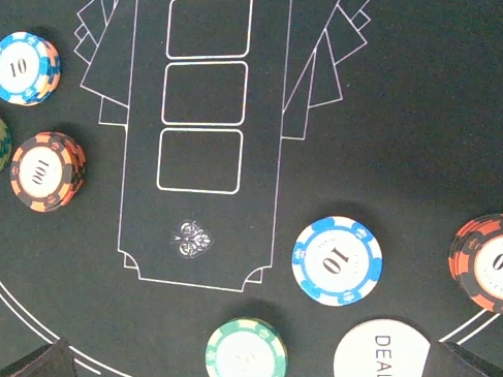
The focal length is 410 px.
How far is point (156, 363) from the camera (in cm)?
22.0
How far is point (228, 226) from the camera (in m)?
0.209
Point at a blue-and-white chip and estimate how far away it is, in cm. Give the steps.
Position in the image: (337, 253)
Edges: (300, 285), (374, 236)
Apparent size = √((374 − 300)² + (285 − 236)²) = 89 px
Actual size ≈ 4.0 cm
Distance = focal length × actual size ÷ apparent size = 410 × 4.0 ÷ 89 = 18.4 cm
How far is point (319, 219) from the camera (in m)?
0.198
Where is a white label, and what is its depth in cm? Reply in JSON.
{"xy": [380, 356], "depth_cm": 18.8}
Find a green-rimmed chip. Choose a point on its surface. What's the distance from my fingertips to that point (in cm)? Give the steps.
Where the fingertips would meet: at (249, 364), depth ≈ 9.6 cm
Green-rimmed chip: at (245, 353), depth ≈ 19.2 cm
Forward = object depth − fingertip depth = 19.2 − 9.6 = 9.6 cm
Right of the fingertips ≈ 0.1 cm
Down from the fingertips ≈ 2.9 cm
Distance = √(forward² + right² + down²) = √(9.6² + 0.1² + 2.9²) = 10.0 cm
